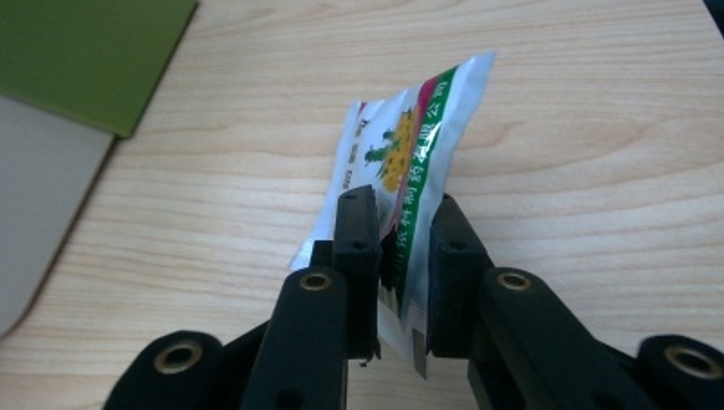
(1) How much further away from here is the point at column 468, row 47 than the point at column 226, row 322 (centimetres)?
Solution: 5.5 cm
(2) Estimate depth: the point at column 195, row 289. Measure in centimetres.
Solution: 15.0 cm
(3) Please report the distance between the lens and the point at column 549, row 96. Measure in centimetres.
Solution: 17.5 cm
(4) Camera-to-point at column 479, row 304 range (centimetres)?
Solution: 7.5 cm
